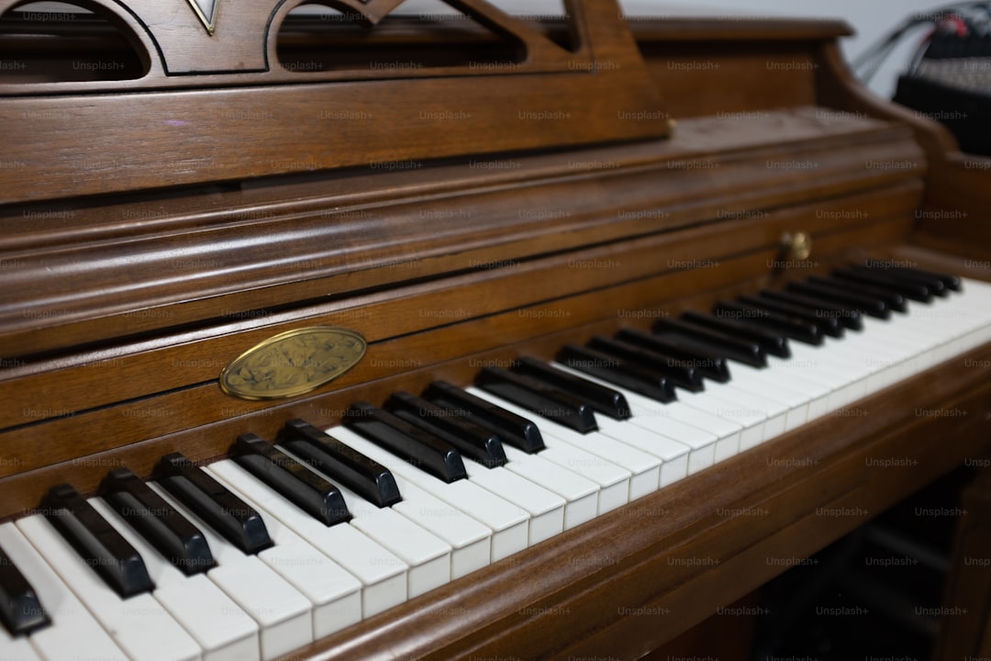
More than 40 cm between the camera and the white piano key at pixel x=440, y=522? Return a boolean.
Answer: true
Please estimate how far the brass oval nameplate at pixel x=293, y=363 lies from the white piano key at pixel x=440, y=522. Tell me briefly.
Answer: I'd say 13 cm.
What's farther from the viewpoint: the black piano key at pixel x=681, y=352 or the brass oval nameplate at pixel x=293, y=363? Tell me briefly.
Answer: The black piano key, by depth.
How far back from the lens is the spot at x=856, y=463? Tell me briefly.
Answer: Looks like 90 cm.
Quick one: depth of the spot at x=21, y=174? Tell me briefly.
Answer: Maybe 71 cm.
